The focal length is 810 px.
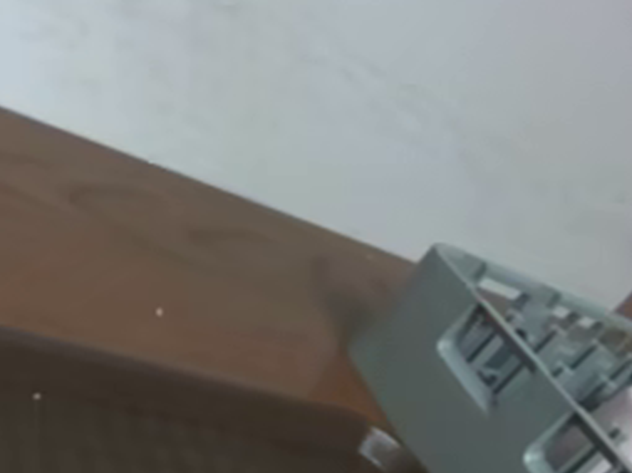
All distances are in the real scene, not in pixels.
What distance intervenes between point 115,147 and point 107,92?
0.161ft

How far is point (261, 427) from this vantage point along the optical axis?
0.446m

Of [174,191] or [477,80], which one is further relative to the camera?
[477,80]

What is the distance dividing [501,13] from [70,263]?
462 mm

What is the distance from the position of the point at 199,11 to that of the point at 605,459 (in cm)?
41.1

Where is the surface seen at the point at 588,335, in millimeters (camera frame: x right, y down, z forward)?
(223, 85, 728)

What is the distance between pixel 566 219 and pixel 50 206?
2.049 ft

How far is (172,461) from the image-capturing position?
37.5 centimetres

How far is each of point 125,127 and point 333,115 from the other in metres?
0.189

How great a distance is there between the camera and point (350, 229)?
2.689 ft

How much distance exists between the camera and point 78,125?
62.5 centimetres

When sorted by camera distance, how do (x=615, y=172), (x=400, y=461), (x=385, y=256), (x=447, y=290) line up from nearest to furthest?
(x=400, y=461)
(x=447, y=290)
(x=385, y=256)
(x=615, y=172)

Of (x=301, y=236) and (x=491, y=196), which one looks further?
(x=491, y=196)

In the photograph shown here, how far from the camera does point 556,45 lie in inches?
31.51

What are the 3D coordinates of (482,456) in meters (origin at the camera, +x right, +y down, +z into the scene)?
(0.095, 0.131, 0.494)

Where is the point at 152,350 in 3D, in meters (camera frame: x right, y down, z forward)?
(-0.093, 0.064, 0.446)

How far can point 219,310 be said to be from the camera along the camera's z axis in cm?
53.4

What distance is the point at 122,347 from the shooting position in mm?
429

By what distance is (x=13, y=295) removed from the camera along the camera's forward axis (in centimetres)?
40.7

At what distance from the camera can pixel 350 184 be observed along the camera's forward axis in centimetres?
78.5

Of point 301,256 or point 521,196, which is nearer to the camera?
point 301,256

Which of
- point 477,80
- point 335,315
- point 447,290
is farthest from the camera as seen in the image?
point 477,80

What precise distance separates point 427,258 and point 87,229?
232mm
